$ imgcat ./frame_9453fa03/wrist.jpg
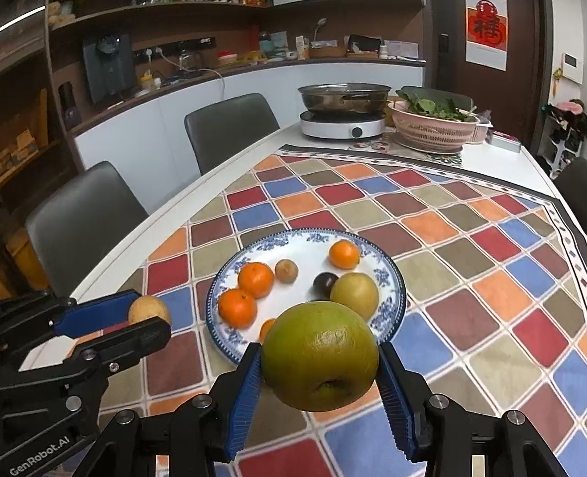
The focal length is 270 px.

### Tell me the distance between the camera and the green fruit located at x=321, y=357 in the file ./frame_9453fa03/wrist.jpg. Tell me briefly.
9 centimeters or so.

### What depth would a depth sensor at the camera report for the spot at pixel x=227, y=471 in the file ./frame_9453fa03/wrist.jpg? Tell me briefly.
Somewhere near 16 centimeters.

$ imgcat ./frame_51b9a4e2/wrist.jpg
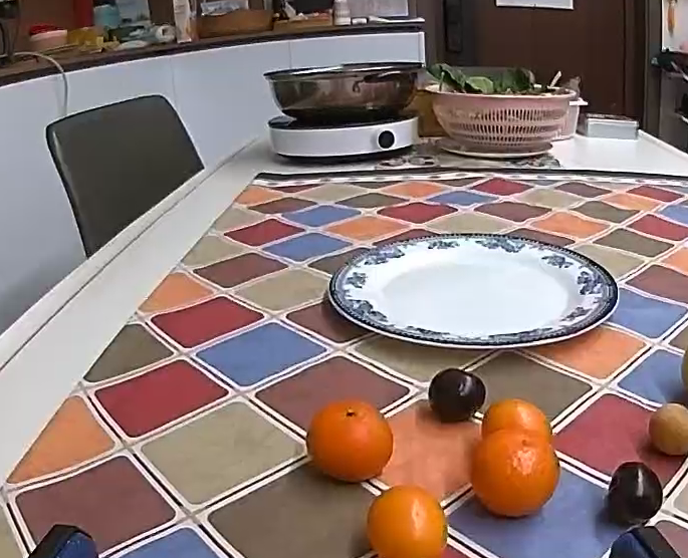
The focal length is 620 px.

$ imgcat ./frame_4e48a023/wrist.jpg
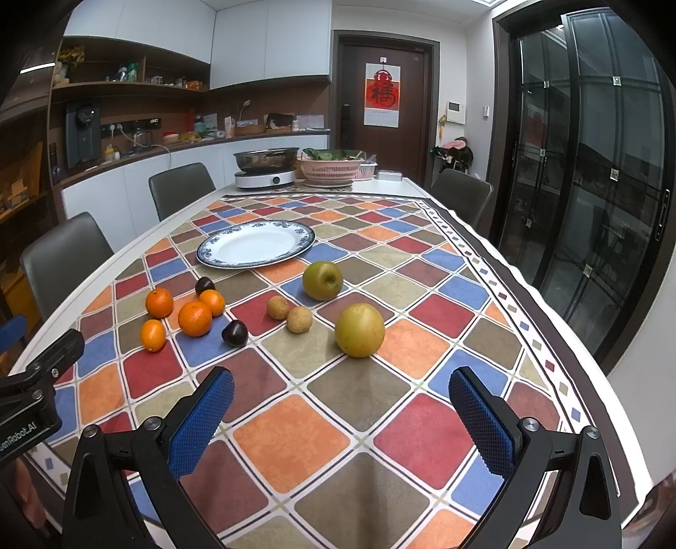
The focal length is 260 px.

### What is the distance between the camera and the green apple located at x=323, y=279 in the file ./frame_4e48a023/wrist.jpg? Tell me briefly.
I'd estimate 30 centimeters.

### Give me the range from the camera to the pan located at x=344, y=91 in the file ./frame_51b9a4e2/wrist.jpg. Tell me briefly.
I'd say 92 centimeters.

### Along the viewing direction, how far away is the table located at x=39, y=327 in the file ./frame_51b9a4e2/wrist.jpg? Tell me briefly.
Roughly 48 centimeters from the viewpoint.

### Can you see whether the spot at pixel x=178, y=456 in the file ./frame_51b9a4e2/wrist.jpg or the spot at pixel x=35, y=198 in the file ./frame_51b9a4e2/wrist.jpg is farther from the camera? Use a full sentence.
The spot at pixel x=35, y=198 in the file ./frame_51b9a4e2/wrist.jpg is the more distant one.

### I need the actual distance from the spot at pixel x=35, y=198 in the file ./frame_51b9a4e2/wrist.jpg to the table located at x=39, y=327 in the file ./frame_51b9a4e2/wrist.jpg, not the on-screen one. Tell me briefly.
Around 92 centimeters, point to point.

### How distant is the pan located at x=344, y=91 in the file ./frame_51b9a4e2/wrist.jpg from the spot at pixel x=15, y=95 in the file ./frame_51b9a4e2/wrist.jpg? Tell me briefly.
Around 77 centimeters.

